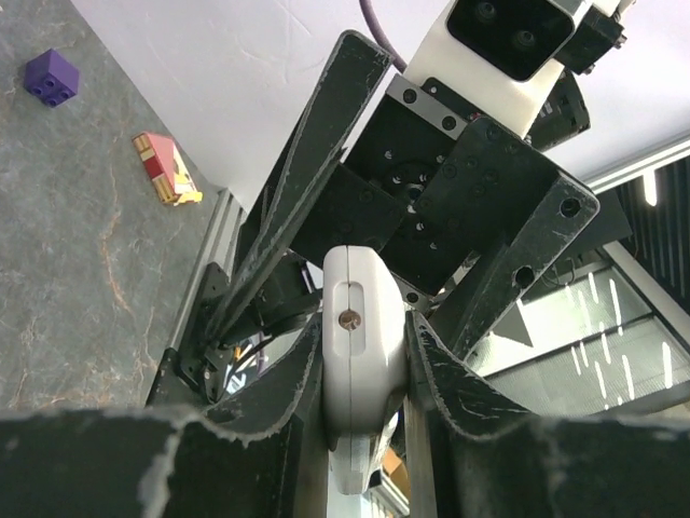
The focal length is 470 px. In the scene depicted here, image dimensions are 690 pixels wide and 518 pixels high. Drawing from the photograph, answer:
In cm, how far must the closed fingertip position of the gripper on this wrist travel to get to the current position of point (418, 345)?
4.2

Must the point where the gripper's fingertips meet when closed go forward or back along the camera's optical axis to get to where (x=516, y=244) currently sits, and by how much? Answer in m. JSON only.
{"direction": "forward", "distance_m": 0.030}

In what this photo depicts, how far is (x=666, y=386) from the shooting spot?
382.8 cm

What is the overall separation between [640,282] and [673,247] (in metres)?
0.518

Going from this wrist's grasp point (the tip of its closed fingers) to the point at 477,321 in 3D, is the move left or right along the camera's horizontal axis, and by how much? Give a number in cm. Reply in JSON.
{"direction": "right", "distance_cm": 4.2}

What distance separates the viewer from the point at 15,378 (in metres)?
0.340

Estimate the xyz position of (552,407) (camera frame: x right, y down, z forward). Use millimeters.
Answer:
(1909, 1362, 4141)

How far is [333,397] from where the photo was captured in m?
0.103

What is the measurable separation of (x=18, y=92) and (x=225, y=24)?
1.009ft

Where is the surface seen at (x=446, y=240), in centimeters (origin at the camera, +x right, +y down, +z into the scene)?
(4.7, -0.9, 20.9)

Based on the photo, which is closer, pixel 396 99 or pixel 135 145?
pixel 396 99

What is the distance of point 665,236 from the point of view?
12.387 ft

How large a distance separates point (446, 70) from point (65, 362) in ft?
1.188

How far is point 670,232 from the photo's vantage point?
368.5 centimetres

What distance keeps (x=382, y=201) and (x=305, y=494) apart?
0.143 meters

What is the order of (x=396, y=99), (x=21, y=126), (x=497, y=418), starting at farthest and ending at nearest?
(x=21, y=126), (x=396, y=99), (x=497, y=418)

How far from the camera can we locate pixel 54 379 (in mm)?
368

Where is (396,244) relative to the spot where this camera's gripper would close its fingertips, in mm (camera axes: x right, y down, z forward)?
(17, -26, 70)

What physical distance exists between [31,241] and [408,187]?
1.139ft

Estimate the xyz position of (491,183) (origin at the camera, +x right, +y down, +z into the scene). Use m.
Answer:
(0.062, -0.032, 0.193)

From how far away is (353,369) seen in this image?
103 millimetres

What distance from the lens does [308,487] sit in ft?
0.279

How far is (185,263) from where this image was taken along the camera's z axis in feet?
1.981

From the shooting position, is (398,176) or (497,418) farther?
(398,176)

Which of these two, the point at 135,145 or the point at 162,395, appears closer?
the point at 162,395

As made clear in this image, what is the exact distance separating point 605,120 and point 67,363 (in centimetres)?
84.0

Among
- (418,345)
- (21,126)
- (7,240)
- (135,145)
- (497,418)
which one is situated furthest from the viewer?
(135,145)
